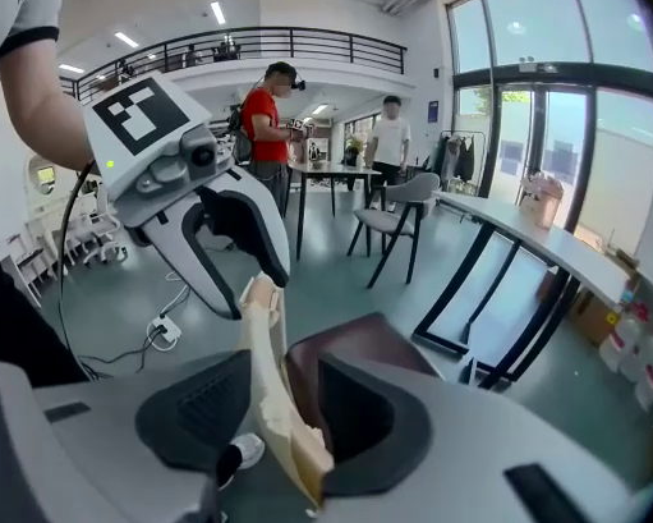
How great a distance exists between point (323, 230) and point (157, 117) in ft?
7.49

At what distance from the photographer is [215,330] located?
38.17 inches

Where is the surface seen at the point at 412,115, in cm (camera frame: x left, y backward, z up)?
(-220.6, -396.3, 346.0)

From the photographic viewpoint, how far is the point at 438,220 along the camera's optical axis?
312.5 centimetres

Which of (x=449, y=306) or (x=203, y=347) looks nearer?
(x=203, y=347)

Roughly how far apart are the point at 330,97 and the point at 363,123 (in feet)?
4.00

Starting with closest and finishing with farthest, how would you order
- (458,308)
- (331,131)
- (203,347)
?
(203,347) → (458,308) → (331,131)

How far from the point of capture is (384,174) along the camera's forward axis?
2.78 m

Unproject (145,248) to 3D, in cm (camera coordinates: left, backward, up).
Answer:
(213.3, -166.7, 15.7)

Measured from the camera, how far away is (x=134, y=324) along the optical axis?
2.799ft

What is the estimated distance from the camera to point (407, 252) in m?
2.00

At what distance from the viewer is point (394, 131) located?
2.42 meters

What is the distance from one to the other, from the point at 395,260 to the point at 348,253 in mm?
459

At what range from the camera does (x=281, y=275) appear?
0.15m

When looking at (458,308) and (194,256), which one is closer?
(194,256)

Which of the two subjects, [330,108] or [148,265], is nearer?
[148,265]

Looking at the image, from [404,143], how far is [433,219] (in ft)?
4.40

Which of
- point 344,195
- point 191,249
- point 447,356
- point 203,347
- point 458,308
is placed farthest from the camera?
point 344,195

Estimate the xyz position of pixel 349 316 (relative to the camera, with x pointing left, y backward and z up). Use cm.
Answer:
(-15.2, -121.9, -34.9)

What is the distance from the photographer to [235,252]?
1714mm

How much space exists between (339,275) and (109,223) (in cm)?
260.0

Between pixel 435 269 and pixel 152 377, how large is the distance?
2051 mm

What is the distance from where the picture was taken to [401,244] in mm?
2136
